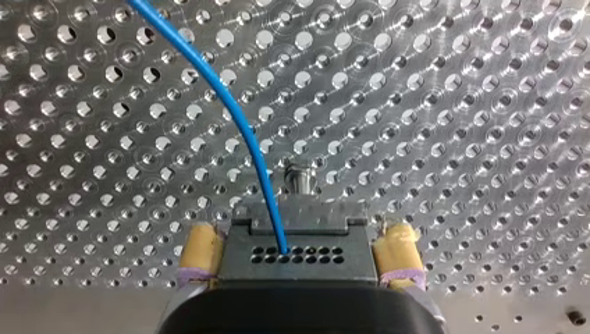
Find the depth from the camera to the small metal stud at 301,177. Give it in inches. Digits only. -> 9.7
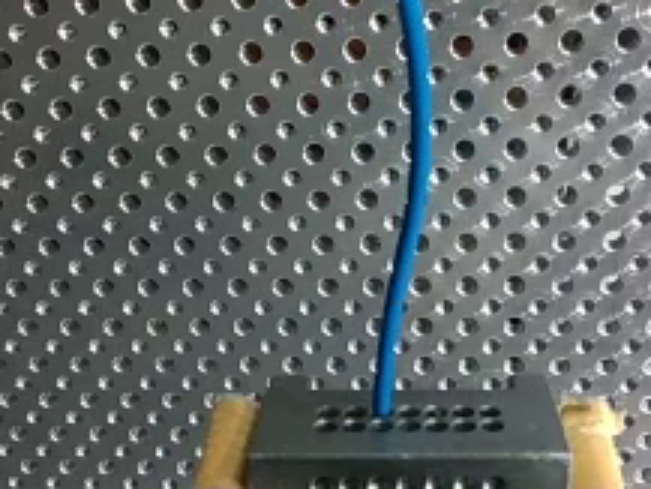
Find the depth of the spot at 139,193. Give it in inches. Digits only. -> 15.2
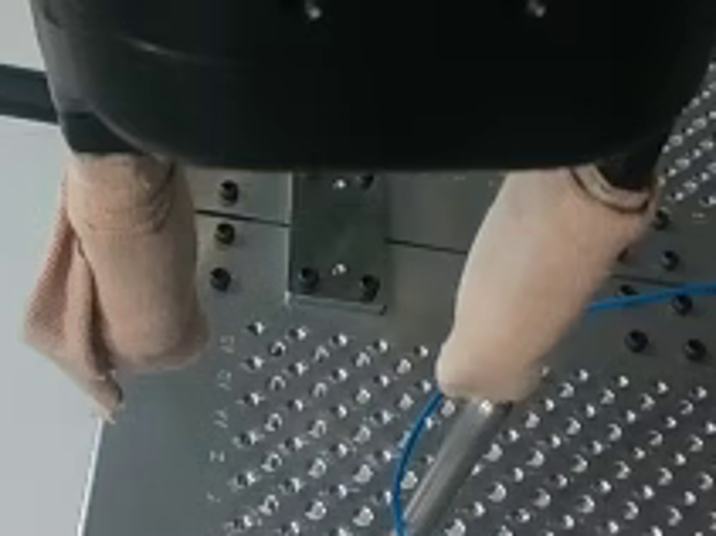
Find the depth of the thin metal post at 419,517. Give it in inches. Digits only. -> 13.3
